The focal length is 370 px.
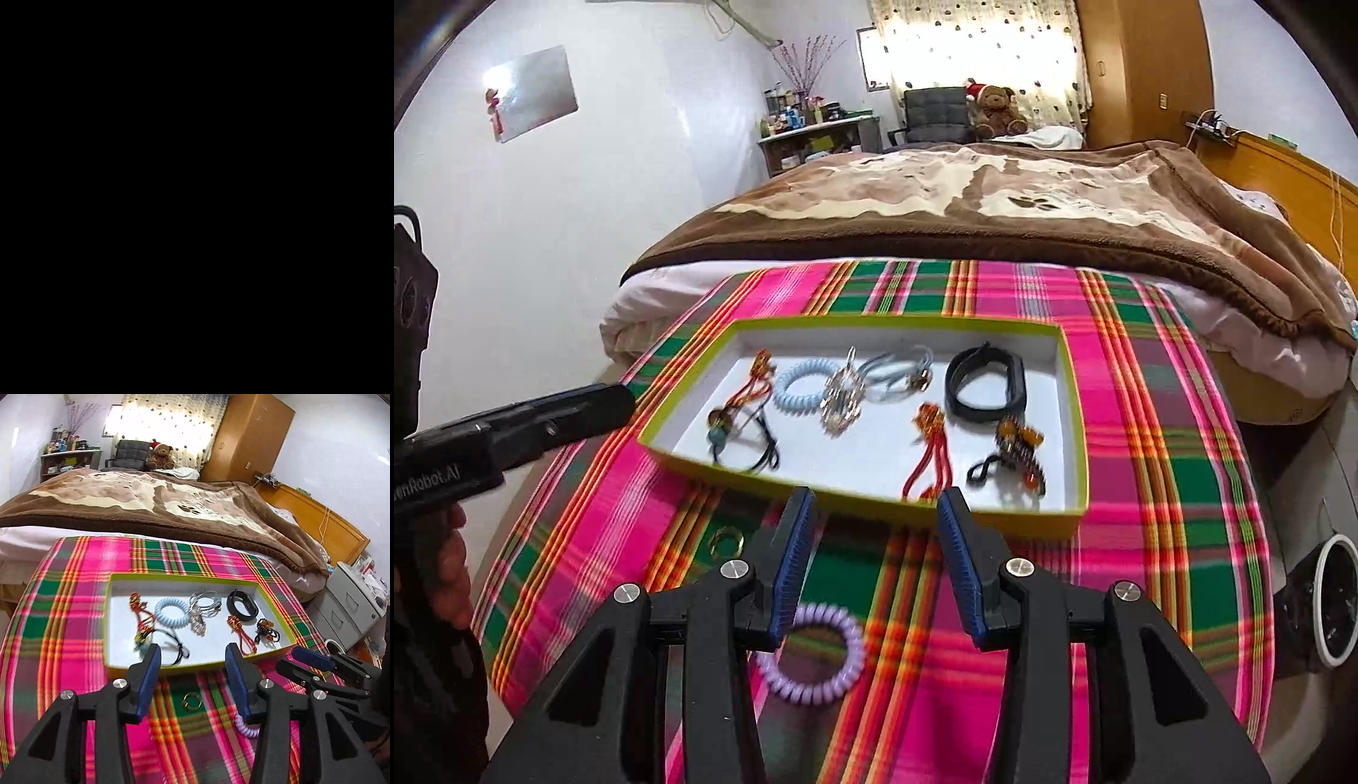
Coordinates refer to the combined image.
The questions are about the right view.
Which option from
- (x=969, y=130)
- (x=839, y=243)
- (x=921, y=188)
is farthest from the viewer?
(x=969, y=130)

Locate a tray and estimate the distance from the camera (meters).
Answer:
(1071, 422), 0.192 meters

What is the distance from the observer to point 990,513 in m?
0.152

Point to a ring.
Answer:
(726, 542)

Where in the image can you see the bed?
[966,199]

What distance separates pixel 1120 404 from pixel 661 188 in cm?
194.6

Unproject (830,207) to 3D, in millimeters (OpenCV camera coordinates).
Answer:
(-103, -476, 802)

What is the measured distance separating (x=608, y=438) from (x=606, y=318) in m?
0.597

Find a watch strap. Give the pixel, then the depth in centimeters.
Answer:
(987, 383), 25.1 centimeters

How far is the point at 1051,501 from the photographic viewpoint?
181 millimetres

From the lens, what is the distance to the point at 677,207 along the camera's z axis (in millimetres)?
1483

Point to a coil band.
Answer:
[803,383]

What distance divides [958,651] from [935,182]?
42.67 inches

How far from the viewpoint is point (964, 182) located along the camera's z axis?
0.932 m

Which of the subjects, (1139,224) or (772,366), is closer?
(772,366)

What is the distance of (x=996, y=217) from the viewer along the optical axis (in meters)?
0.648

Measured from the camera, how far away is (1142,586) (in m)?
0.135

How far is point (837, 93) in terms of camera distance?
76.03 inches

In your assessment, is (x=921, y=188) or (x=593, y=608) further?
(x=921, y=188)

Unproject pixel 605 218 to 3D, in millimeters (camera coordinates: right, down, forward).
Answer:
(-1109, -768, 1093)

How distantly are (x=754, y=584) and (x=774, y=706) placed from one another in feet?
0.385

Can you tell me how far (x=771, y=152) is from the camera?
2.044 meters
